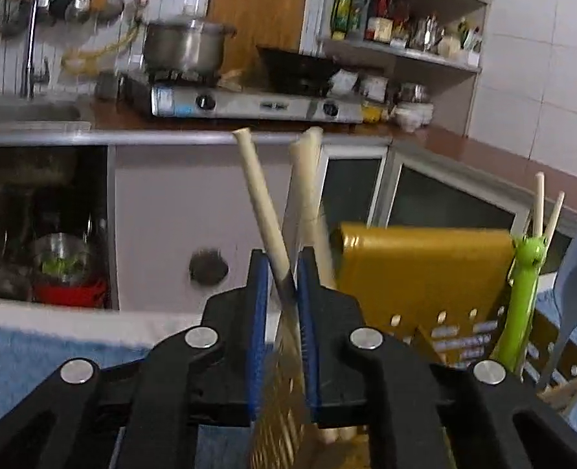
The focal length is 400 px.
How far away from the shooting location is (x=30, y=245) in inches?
40.23

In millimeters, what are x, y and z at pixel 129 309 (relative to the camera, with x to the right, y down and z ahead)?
(-461, 236, 1106)

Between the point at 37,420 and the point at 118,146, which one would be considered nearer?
the point at 37,420

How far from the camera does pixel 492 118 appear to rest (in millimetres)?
1511

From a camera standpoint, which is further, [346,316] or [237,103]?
[237,103]

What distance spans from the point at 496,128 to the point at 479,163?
521mm

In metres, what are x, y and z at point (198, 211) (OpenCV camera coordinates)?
(-0.248, -0.060, 1.088)

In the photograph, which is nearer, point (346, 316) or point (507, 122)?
point (346, 316)

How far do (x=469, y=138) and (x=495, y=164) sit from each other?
1.496 ft

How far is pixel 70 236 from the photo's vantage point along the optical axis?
1.08 meters

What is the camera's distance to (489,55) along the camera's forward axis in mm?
1447

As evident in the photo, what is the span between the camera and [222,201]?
1.12m

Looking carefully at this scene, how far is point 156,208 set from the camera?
3.298 ft

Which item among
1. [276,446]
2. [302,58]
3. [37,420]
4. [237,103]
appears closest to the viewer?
[37,420]

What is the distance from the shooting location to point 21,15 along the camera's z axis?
923 mm

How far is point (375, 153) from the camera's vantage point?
128.2 cm

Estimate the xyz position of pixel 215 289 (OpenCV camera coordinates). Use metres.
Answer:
(-0.231, 0.180, 1.262)

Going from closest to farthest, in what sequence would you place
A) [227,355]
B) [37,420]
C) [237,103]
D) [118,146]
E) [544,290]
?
[37,420] < [227,355] < [544,290] < [118,146] < [237,103]

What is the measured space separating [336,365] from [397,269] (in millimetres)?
108

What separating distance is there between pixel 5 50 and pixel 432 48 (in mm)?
1623

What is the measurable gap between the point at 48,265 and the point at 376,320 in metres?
1.10

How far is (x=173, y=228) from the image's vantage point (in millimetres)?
1066
